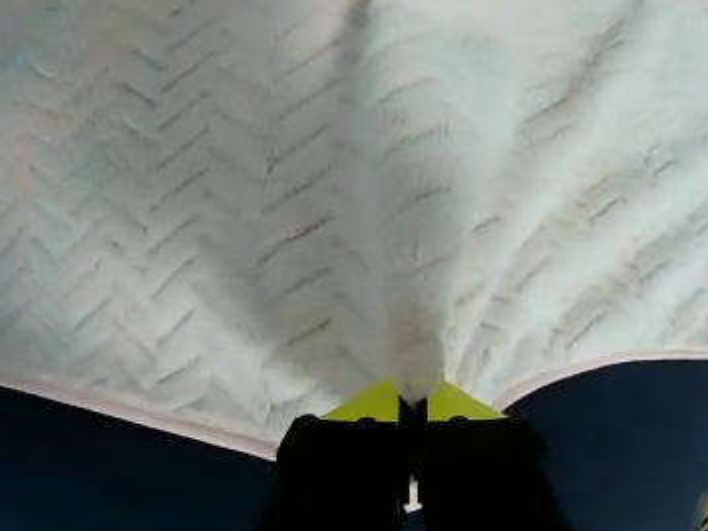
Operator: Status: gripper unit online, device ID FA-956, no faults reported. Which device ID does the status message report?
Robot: FA-956
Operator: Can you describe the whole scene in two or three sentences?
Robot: A pale, textured cloth with a zigzag pattern and a pinkish edge fills most of the view. A black gripper with yellow-green tips is at the bottom, and the cloth is gathered into folds where the tips meet. The area behind the cloth is dark blue.
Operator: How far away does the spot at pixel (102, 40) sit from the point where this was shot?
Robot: ~14.2 cm
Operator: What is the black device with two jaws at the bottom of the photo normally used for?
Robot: Gripping and holding objects
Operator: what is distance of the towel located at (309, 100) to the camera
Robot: ~15.3 cm
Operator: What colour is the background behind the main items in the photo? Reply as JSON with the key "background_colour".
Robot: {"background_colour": "dark blue"}
